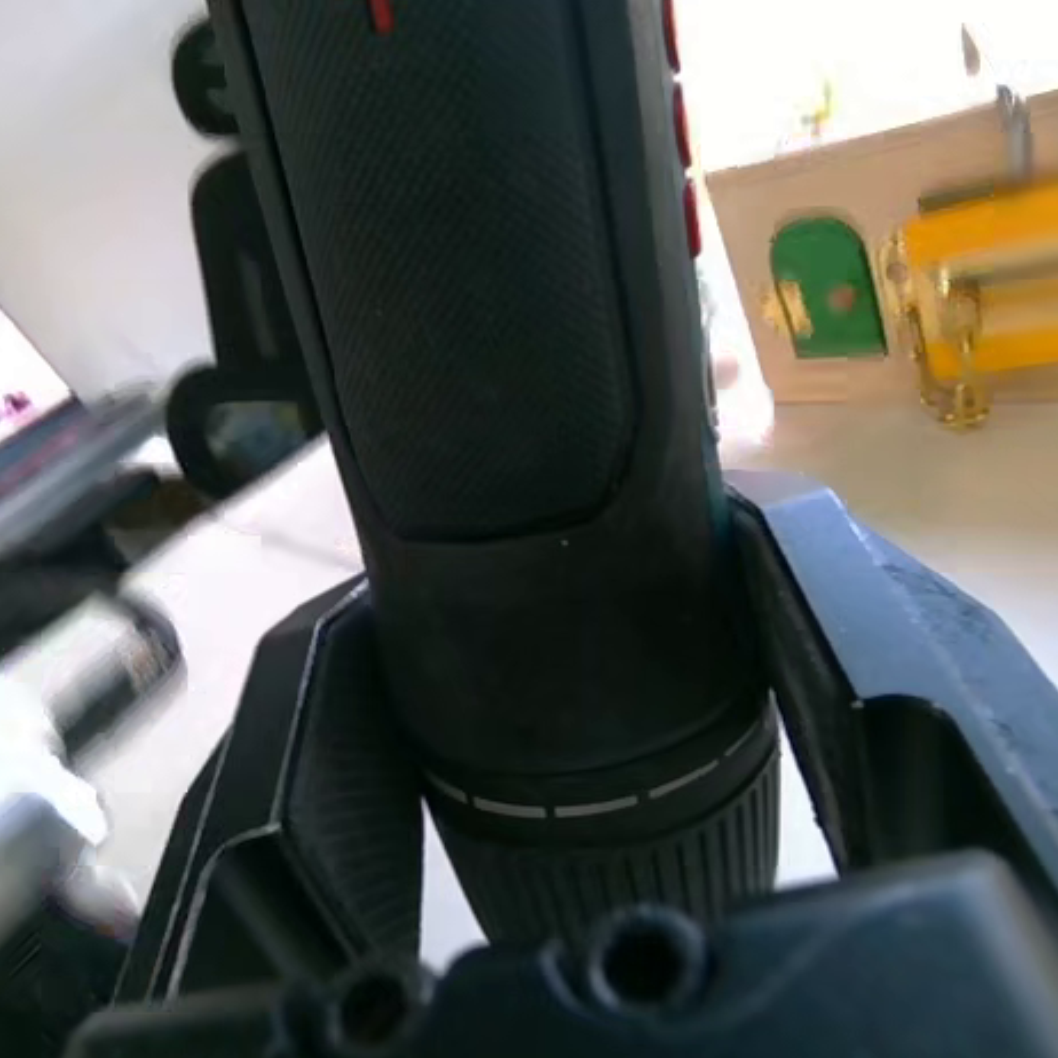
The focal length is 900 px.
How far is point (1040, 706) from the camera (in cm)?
5.8
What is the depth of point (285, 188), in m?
0.067
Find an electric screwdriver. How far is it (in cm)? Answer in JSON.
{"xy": [468, 152], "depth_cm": 6.1}
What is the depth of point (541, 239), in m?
0.063
